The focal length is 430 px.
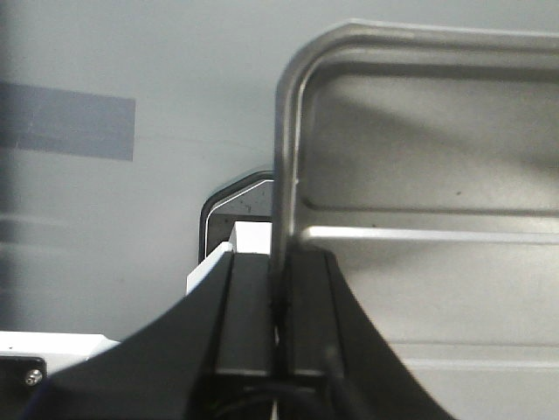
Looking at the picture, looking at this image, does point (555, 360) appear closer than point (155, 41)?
Yes

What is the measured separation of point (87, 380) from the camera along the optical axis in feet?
0.211

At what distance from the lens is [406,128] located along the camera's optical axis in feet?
0.416

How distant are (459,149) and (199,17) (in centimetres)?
91.5

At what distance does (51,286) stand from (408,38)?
1106 millimetres

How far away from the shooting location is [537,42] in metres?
0.132

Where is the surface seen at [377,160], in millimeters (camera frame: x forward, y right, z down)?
(124, 31, -9)

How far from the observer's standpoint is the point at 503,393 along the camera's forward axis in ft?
0.597

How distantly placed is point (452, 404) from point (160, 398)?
0.558 ft

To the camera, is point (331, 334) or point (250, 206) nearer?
point (331, 334)

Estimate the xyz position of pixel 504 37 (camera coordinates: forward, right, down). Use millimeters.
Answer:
(129, 70, -46)

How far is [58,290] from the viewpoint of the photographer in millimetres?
1016

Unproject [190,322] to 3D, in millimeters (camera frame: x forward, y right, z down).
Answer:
(86, -16, 26)

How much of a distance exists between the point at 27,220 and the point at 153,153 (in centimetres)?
42.5

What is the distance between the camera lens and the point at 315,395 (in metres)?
0.078

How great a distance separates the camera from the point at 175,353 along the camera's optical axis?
2.94 inches

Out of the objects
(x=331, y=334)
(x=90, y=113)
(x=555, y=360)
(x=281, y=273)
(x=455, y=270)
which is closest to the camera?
(x=331, y=334)

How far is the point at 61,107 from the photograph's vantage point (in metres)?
1.053

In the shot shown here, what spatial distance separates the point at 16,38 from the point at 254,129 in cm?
64.4

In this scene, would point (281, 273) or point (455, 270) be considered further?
point (455, 270)

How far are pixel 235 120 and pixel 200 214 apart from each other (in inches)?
9.09

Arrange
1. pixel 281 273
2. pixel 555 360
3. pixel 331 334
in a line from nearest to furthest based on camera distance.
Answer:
pixel 331 334 → pixel 281 273 → pixel 555 360

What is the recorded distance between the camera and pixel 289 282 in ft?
0.348
